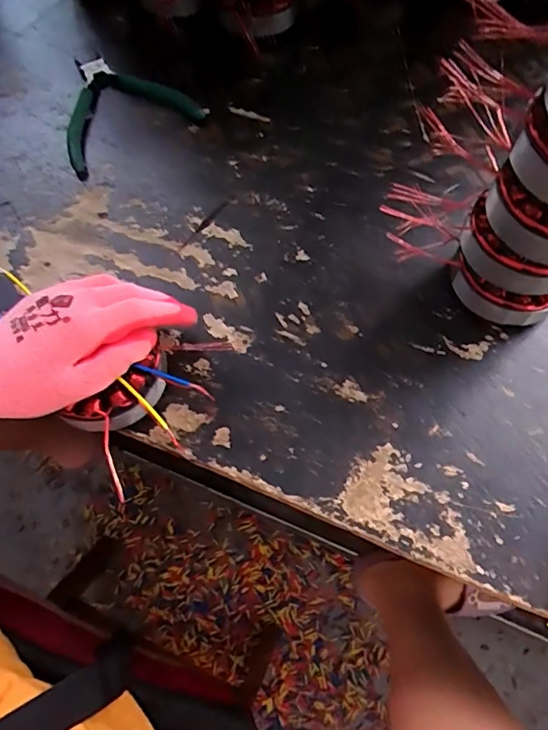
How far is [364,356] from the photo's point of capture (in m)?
0.393

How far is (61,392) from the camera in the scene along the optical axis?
1.033 ft

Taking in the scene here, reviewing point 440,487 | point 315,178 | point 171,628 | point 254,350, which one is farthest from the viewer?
point 171,628

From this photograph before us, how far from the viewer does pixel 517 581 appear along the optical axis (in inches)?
12.90

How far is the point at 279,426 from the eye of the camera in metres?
0.370

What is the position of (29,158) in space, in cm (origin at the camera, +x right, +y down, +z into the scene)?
(-23.7, -20.0, 48.3)

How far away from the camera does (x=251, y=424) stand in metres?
0.370

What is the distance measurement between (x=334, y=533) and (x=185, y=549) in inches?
12.26

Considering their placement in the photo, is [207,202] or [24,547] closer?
[207,202]

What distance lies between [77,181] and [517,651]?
2.981ft

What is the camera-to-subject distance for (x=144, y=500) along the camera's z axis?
0.910m

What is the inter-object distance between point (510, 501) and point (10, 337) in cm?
35.0

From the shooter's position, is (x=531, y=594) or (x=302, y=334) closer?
(x=531, y=594)

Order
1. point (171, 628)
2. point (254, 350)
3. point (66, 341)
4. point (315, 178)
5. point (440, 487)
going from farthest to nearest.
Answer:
point (171, 628), point (315, 178), point (254, 350), point (440, 487), point (66, 341)

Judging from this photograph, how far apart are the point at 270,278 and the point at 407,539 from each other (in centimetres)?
23.0

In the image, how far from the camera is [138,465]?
3.025 ft

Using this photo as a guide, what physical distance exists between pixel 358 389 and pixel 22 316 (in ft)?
0.783

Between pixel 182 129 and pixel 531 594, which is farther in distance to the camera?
pixel 182 129

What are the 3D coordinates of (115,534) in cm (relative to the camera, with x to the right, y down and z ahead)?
(-28.2, 30.1, 88.7)

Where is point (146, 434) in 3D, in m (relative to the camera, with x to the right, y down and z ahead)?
(-0.094, 0.051, 0.369)

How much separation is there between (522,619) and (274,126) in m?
0.687

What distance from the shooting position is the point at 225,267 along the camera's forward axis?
426 millimetres

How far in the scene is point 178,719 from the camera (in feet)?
1.524
